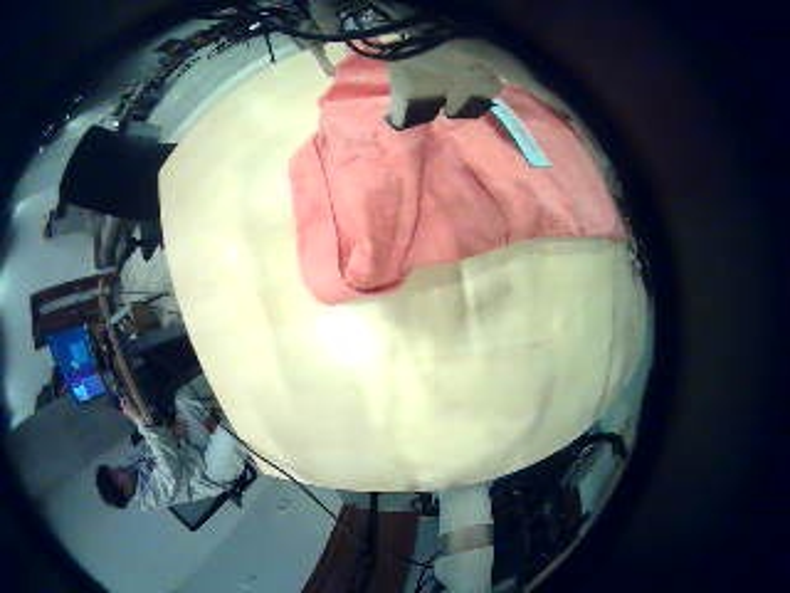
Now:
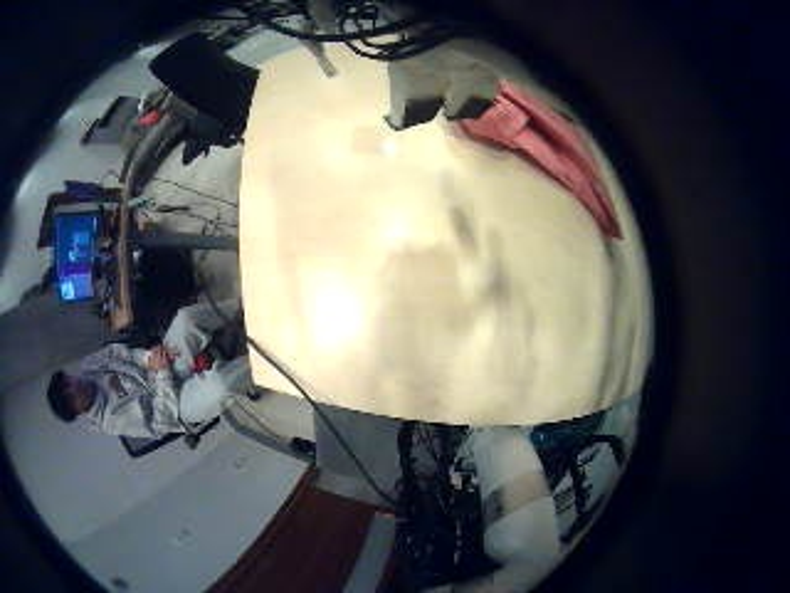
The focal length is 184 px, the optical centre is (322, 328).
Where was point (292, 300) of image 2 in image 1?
[262, 431]
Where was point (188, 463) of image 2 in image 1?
[239, 518]
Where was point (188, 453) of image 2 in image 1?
[237, 510]
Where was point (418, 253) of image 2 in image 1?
[329, 407]
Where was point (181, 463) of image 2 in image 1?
[232, 520]
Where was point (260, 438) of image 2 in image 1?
hidden
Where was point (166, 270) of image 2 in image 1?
[163, 351]
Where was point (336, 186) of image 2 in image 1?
[254, 359]
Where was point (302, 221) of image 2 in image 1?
[244, 383]
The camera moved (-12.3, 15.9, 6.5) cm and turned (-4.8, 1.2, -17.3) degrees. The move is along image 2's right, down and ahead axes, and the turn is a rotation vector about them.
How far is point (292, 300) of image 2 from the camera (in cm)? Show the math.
Match in image 1: (262, 431)
Lens distortion: too large to triangulate
Depth by eye ≈ 24.5 cm
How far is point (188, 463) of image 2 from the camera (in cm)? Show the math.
Match in image 1: (239, 518)
Lens distortion: too large to triangulate
Depth by eye ≈ 120.8 cm
